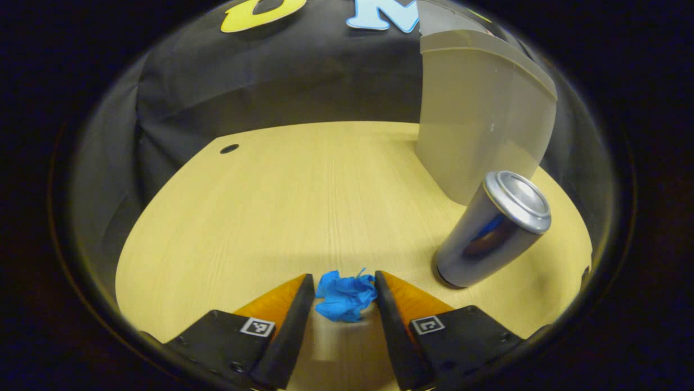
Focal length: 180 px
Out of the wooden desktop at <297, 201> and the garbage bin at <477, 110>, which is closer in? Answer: the garbage bin
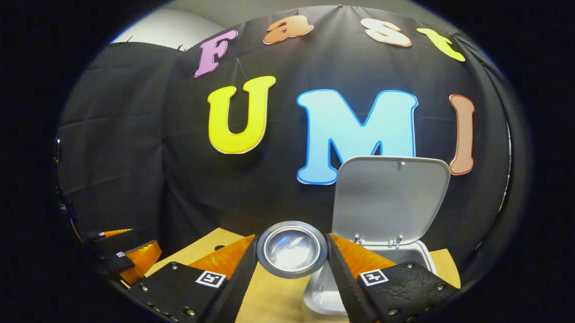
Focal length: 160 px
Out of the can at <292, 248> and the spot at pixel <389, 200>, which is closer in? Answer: the can at <292, 248>
